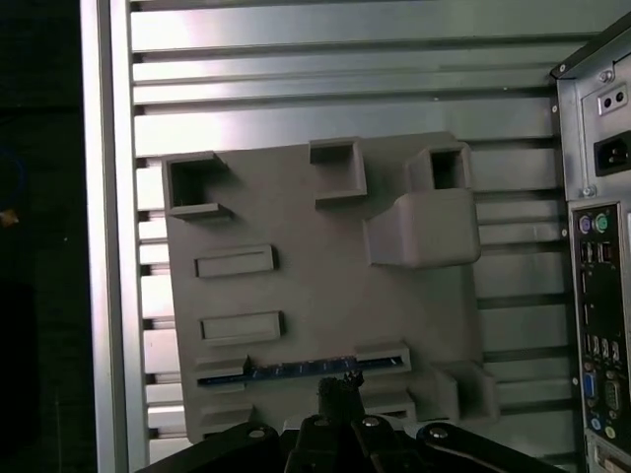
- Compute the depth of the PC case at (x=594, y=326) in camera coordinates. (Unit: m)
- 0.261m
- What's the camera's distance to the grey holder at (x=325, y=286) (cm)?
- 28.0cm
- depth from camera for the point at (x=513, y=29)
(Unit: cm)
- 29.7cm
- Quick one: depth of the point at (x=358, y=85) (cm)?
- 29.3cm
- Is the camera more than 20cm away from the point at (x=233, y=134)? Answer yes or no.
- Yes
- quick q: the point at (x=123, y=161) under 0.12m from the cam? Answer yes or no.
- No
